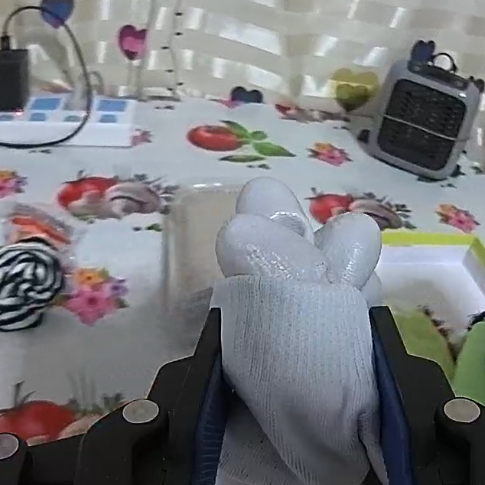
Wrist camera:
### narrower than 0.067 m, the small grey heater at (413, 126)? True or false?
false

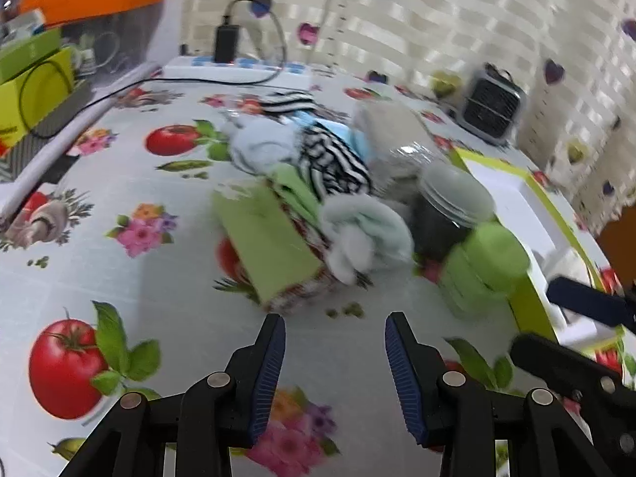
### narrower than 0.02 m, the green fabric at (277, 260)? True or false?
false

